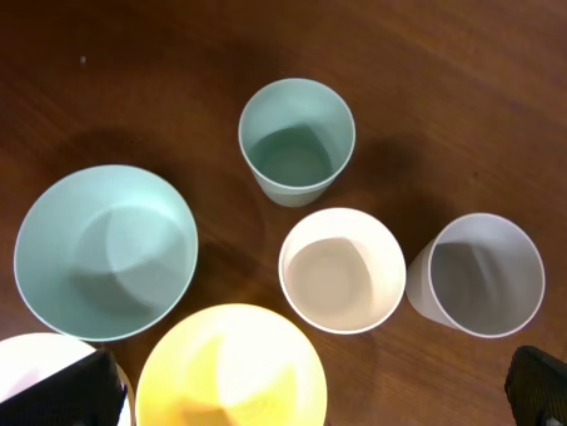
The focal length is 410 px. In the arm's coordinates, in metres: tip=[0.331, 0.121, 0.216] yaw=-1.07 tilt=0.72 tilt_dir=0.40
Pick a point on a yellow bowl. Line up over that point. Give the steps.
Yellow bowl: pixel (233, 381)
Where the gripper would land: (293, 346)
Error right in the picture: about -0.044 m
Error up in the picture: about -0.027 m
Picture right, in the arm's axes = (cos(yaw), sin(yaw)) = (cos(-1.07), sin(-1.07)) = (0.480, -0.877)
Picture up, in the arm's axes = (-sin(yaw), cos(yaw)) = (0.877, 0.480)
Move = error right * picture right + error up * picture up = -0.044 * (0.480, -0.877) + (-0.027) * (0.877, 0.480) = (-0.045, 0.026) m
Target = tip + move = (0.331, 0.121) + (-0.045, 0.026) = (0.286, 0.147) m
Length of the move = sqrt((-0.045)^2 + 0.026^2) = 0.052 m
Already lined up (within 0.02 m)? 0.052 >= 0.02, so no
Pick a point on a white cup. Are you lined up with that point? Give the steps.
White cup: pixel (341, 257)
Where the gripper would land: (293, 346)
Error right in the picture: about 0.037 m
Error up in the picture: about 0.068 m
Picture right, in the arm's axes = (cos(yaw), sin(yaw)) = (cos(-1.07), sin(-1.07)) = (0.480, -0.877)
Picture up, in the arm's axes = (-sin(yaw), cos(yaw)) = (0.877, 0.480)
Move = error right * picture right + error up * picture up = 0.037 * (0.480, -0.877) + 0.068 * (0.877, 0.480) = (0.077, 0.000) m
Target = tip + move = (0.331, 0.121) + (0.077, 0.000) = (0.408, 0.121) m
Length of the move = sqrt(0.077^2 + 0.000^2) = 0.077 m
Lined up (within 0.02 m)? 0.077 >= 0.02, so no
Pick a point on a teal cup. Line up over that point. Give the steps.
Teal cup: pixel (108, 238)
Where the gripper would land: (293, 346)
Error right in the picture: about -0.146 m
Error up in the picture: about 0.079 m
Picture right, in the arm's axes = (cos(yaw), sin(yaw)) = (cos(-1.07), sin(-1.07)) = (0.480, -0.877)
Picture up, in the arm's axes = (-sin(yaw), cos(yaw)) = (0.877, 0.480)
Move = error right * picture right + error up * picture up = -0.146 * (0.480, -0.877) + 0.079 * (0.877, 0.480) = (-0.001, 0.166) m
Target = tip + move = (0.331, 0.121) + (-0.001, 0.166) = (0.330, 0.287) m
Length of the move = sqrt((-0.001)^2 + 0.166^2) = 0.166 m
Already lined up (within 0.02 m)? 0.166 >= 0.02, so no
